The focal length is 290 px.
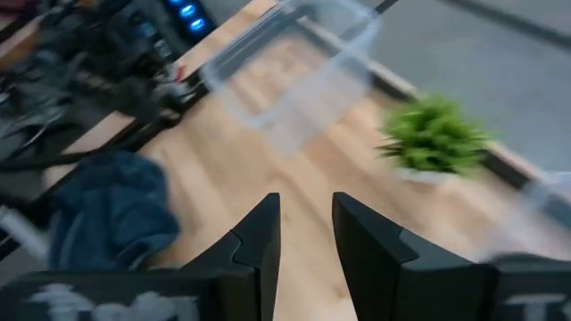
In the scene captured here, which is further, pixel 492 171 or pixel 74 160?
pixel 74 160

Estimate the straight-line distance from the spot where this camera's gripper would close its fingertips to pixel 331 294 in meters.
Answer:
0.375

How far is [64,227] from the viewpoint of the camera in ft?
1.674

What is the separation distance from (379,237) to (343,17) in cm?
50.2

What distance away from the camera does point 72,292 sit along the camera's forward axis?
0.114 ft

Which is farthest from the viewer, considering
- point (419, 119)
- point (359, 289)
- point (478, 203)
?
point (478, 203)

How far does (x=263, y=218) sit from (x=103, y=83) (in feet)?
1.401

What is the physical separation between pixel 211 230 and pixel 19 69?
4.772 feet

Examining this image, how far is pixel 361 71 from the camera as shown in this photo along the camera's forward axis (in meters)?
0.479

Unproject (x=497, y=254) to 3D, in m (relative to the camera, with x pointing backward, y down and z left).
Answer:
(-0.374, 0.126, -0.278)

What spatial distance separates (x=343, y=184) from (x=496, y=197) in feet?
0.705

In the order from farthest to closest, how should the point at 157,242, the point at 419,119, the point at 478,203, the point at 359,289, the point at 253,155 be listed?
1. the point at 253,155
2. the point at 157,242
3. the point at 478,203
4. the point at 419,119
5. the point at 359,289

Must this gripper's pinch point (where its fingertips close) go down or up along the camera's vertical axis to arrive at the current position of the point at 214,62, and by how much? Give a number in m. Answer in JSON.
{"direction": "up", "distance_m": 0.187}

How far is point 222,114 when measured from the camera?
651mm

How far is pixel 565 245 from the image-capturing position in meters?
0.356

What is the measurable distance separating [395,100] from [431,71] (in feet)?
3.709

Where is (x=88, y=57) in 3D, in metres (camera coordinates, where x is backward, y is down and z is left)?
(-0.422, -0.148, 0.287)

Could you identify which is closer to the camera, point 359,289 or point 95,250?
point 359,289

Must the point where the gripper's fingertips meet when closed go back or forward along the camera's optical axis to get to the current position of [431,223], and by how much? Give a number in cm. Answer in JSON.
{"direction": "forward", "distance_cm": 30.7}

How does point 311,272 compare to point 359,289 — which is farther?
point 311,272

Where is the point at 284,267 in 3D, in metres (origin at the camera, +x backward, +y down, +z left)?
(-0.461, 0.174, 0.000)

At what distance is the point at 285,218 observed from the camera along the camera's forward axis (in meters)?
0.493

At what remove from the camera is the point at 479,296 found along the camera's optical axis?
40mm

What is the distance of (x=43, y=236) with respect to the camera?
0.628 meters

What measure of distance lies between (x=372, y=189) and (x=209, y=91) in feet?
1.468

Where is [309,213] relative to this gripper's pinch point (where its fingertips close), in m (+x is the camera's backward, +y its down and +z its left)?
(-0.375, 0.074, -0.031)

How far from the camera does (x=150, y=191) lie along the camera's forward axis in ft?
1.786
